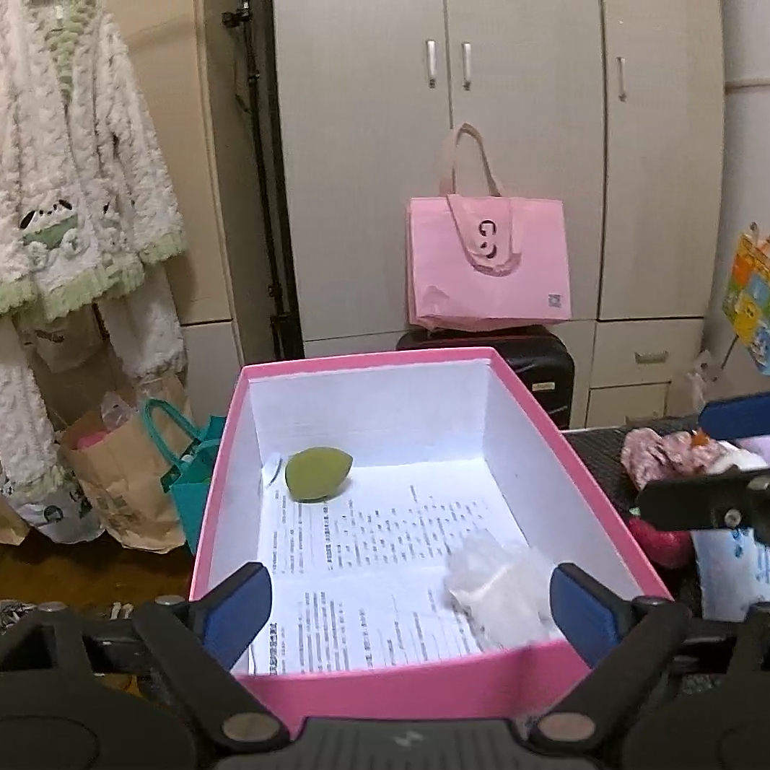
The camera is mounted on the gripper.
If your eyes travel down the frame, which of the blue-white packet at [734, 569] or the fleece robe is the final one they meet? The blue-white packet.
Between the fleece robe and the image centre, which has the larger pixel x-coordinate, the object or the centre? The centre.
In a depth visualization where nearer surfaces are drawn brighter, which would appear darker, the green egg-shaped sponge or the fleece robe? The fleece robe.
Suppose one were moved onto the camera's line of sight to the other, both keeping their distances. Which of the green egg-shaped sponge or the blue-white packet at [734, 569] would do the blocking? The blue-white packet.
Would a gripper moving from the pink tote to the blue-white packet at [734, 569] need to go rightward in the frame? Yes.
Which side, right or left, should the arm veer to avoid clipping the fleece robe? Right.
